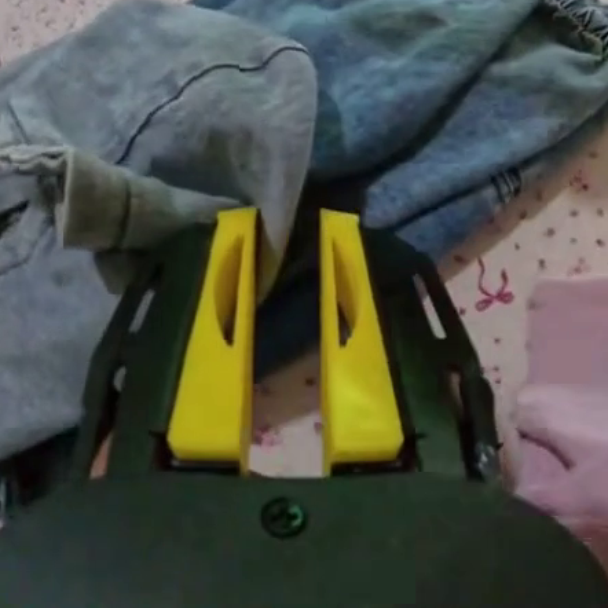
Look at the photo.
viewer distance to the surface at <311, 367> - 24.6 centimeters
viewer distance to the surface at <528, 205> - 25.1 centimeters
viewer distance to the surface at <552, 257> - 24.3 centimeters
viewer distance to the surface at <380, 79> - 22.7 centimeters
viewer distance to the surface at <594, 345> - 22.4 centimeters
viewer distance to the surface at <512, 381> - 23.2 centimeters
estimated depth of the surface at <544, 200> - 25.1 centimeters
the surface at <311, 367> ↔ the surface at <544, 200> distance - 20.7 centimeters
